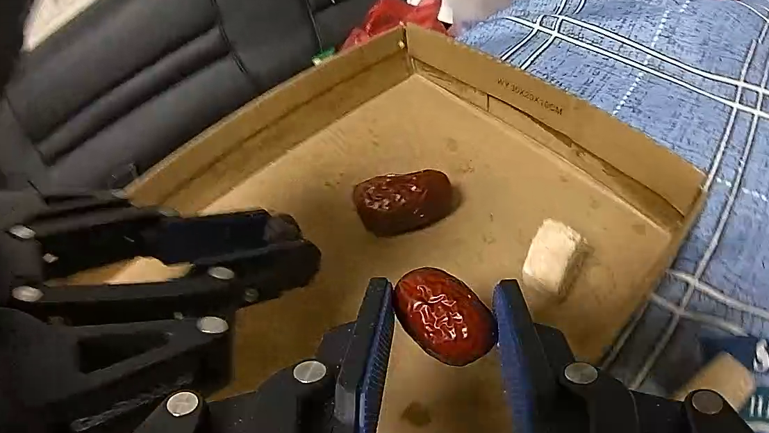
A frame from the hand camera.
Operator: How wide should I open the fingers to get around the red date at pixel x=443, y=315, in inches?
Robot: Around 0.8 in across.
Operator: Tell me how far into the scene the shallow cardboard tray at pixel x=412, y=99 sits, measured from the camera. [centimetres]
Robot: Around 26.6 cm.
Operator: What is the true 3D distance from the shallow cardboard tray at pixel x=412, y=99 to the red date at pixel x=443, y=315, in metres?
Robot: roughly 0.180 m
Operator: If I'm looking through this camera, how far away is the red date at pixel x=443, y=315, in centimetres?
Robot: 10.9 cm.
